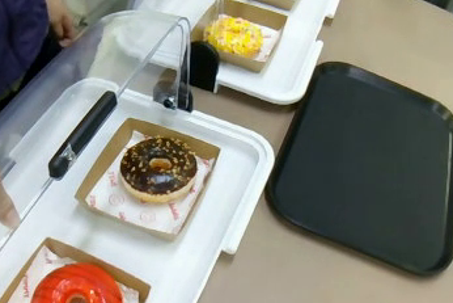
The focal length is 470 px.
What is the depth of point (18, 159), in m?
0.592
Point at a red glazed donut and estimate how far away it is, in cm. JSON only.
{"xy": [83, 282], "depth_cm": 47.3}
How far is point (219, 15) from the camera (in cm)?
79.1
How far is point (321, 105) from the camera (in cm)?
69.1
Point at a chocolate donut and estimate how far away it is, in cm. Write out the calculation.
Position in the image: (159, 167)
Edges: (121, 169), (197, 169)
Size in pixels = 197 - 121 = 76 px
Physical size ~ 9.2 cm
Depth = focal length * physical size / size in pixels = 470 * 9.2 / 76 = 56.9 cm
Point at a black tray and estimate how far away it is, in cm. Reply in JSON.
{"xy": [365, 176], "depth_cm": 61.4}
